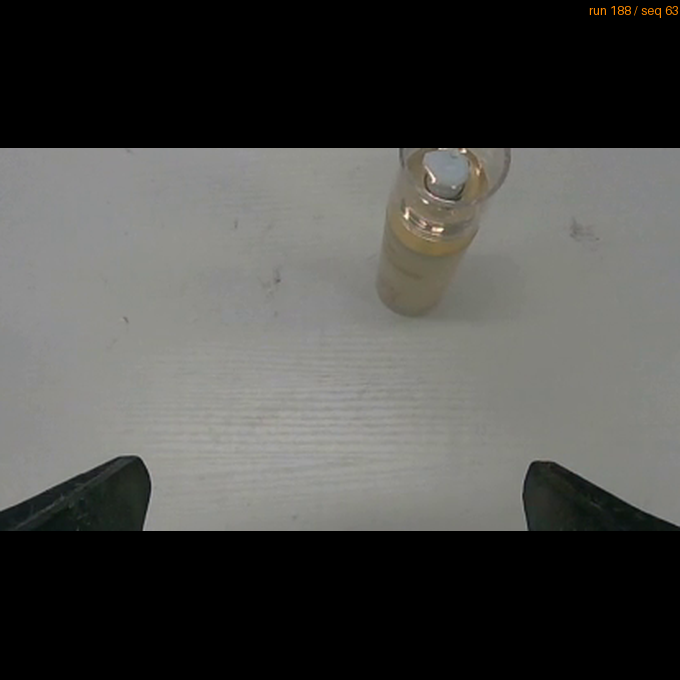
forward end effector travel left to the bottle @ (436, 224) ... 139 mm
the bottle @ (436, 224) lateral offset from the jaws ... right: 36 mm
